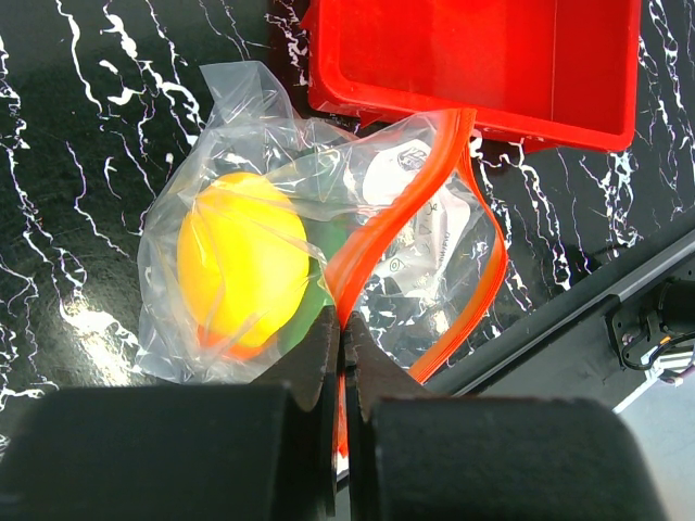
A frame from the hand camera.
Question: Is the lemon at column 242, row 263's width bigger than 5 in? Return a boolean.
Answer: False

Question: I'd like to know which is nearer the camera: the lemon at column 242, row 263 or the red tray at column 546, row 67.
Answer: lemon

